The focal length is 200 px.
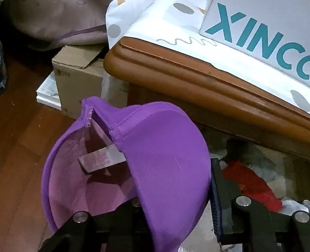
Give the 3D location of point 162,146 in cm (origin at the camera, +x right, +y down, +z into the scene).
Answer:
(0.4, 1.0, 9.7)

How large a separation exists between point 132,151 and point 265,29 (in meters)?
0.169

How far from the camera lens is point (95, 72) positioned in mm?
475

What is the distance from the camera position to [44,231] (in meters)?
0.421

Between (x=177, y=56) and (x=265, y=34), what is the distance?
0.316 feet

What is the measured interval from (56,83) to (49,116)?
161mm

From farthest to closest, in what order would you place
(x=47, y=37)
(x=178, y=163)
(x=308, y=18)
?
(x=47, y=37) > (x=308, y=18) > (x=178, y=163)

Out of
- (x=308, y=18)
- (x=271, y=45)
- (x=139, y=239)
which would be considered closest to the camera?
(x=139, y=239)

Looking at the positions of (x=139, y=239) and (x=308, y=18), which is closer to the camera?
(x=139, y=239)

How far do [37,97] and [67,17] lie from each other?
31.4cm

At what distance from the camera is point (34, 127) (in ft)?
1.947

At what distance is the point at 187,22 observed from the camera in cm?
19.8

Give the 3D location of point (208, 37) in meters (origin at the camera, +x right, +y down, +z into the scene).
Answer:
(0.053, -0.093, 0.182)

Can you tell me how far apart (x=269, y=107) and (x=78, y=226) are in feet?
0.540

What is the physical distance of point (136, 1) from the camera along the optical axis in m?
0.378

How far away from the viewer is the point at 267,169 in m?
0.322

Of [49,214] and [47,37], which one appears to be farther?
[47,37]

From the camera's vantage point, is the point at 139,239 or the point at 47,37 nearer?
the point at 139,239

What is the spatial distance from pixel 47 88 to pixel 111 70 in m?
0.617

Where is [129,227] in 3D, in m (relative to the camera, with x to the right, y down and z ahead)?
(-0.011, 0.040, 0.069)

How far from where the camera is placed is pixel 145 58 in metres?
0.150

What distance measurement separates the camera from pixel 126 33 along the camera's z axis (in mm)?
162

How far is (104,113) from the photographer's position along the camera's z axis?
100 millimetres
